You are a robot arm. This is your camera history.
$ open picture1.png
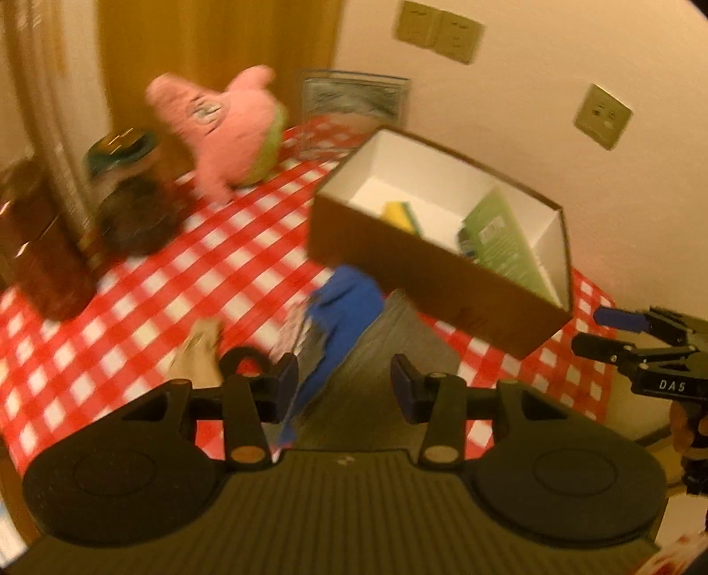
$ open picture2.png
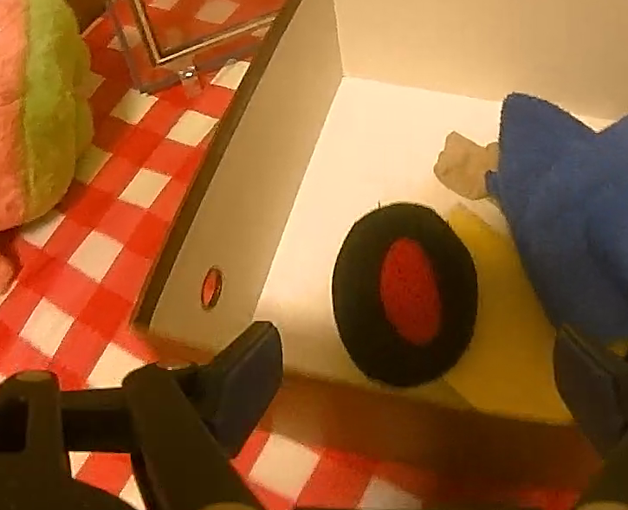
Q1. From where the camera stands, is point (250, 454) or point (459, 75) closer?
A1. point (250, 454)

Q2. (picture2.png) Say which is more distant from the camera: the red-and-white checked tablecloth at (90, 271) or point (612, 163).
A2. red-and-white checked tablecloth at (90, 271)

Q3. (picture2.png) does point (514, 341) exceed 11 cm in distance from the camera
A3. Yes

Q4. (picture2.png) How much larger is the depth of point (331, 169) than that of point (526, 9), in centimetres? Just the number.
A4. 6.6

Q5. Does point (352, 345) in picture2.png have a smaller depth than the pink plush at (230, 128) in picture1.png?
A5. Yes

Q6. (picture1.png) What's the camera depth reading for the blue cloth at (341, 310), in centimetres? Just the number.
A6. 36.3

